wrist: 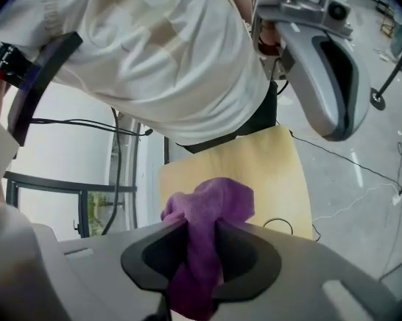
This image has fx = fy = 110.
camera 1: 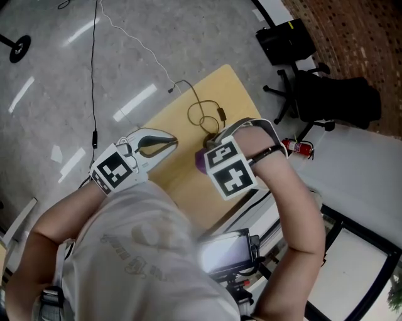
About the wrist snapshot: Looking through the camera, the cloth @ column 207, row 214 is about nine centimetres away.
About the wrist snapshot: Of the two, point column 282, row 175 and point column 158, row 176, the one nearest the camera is point column 282, row 175.
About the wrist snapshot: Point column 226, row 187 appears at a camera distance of eleven centimetres.
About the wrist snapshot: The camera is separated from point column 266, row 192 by thirty centimetres.
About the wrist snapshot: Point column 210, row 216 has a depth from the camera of nine centimetres.
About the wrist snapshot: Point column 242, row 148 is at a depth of thirty-six centimetres.
